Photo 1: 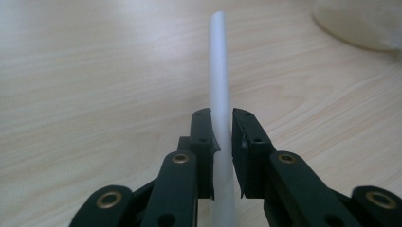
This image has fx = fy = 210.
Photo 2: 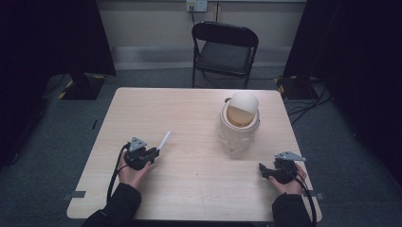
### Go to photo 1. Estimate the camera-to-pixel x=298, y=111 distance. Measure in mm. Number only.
181

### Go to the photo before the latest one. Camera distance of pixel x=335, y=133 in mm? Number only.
171

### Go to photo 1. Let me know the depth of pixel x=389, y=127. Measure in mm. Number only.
182

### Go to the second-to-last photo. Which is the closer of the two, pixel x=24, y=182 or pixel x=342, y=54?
pixel x=24, y=182

